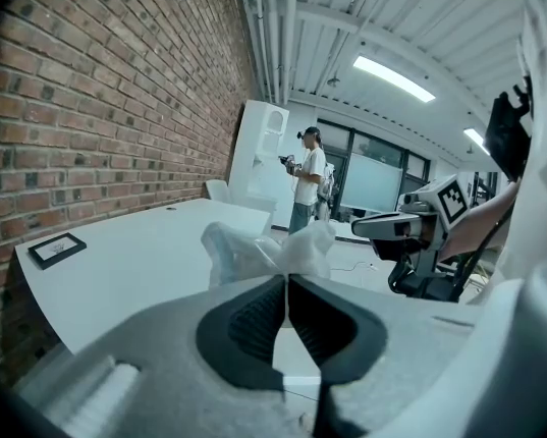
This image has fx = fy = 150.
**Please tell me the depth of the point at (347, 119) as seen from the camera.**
Somewhere near 8.9 feet.

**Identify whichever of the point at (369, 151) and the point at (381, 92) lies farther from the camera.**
Looks like the point at (369, 151).

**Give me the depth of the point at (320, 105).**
8.3 feet.

